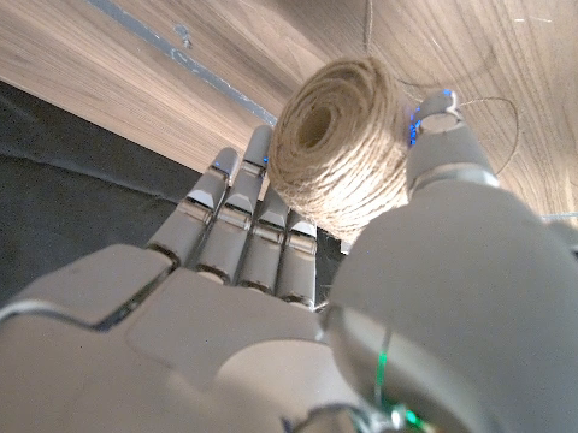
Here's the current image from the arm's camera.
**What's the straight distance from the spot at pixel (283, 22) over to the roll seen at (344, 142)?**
18.9 centimeters.

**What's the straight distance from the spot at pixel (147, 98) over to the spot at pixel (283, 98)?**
19.1 centimeters.

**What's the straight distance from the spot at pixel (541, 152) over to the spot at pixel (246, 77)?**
36.4 centimeters.

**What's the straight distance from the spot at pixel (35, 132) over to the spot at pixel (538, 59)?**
61.2 centimeters.

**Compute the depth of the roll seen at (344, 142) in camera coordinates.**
10.1 centimeters.

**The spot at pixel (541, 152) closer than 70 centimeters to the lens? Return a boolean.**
True

